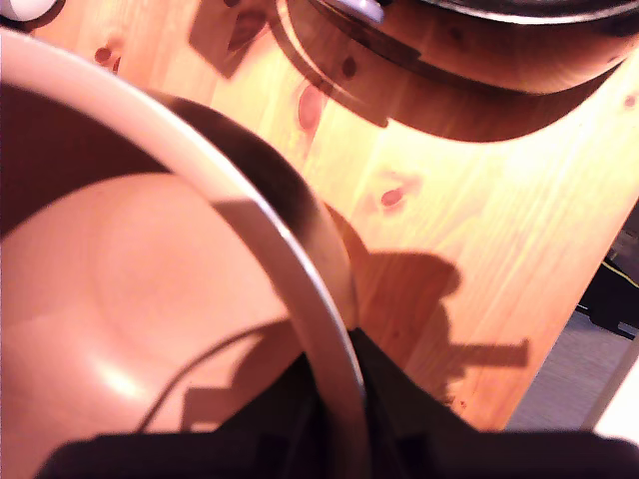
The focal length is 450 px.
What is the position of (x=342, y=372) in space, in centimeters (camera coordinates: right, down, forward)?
(0.4, 2.8, 9.2)

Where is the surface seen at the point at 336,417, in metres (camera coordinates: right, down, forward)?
(0.003, 0.038, 0.097)

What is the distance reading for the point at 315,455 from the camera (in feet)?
0.317

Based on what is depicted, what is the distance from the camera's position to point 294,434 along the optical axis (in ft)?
0.260

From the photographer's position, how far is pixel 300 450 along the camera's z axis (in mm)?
82

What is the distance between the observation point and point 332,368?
0.302 feet

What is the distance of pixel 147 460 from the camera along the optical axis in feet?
0.182

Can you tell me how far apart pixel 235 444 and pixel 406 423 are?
3.6 centimetres

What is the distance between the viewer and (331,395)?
94 mm

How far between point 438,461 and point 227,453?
25mm

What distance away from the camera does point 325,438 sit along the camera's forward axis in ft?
0.330

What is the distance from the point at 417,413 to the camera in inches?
3.30

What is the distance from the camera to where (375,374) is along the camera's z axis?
3.95 inches

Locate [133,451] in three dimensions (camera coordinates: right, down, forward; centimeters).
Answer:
(-2.4, 2.7, 5.7)
